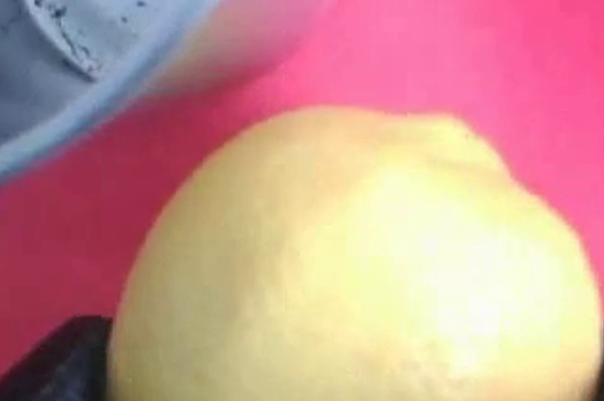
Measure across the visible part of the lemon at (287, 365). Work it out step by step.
Physical size ≈ 5.3 cm
Edge pixels: (109, 365), (599, 365)
Apparent size = 599 - 109 = 490 px
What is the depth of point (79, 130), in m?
0.069
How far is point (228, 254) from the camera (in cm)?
9.5
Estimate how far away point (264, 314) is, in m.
0.090
